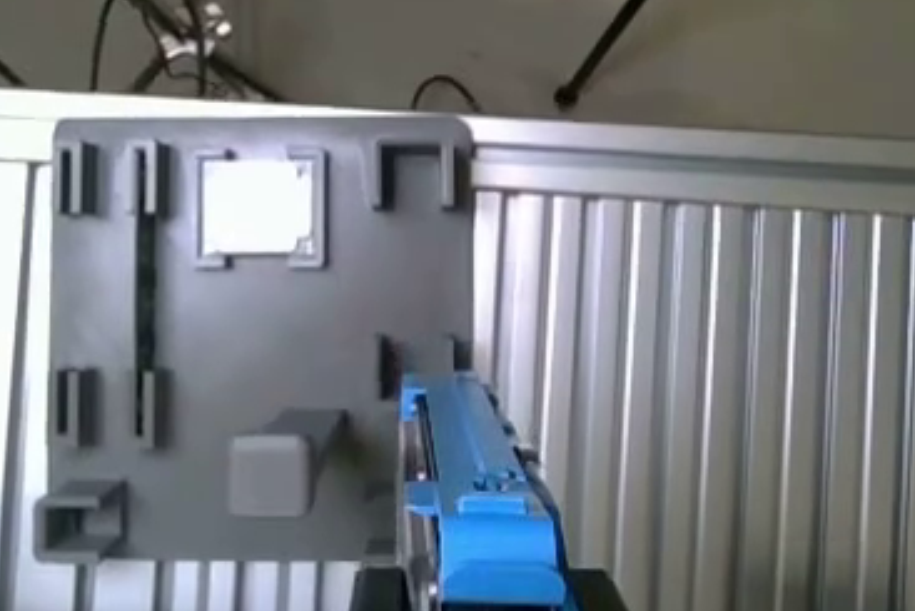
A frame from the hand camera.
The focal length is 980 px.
Between the small square silver chip at pixel <253, 203> and the grey holder plate at pixel <258, 450>, the distance is 15.8cm.
Taking depth into account, the disk at pixel <494, 582> and the ribbed metal table at pixel <786, 422> are 40.7cm apart.
The image puts the small square silver chip at pixel <253, 203> at a depth of 47.0cm.
For the small square silver chip at pixel <253, 203>, the width is 5.5cm.
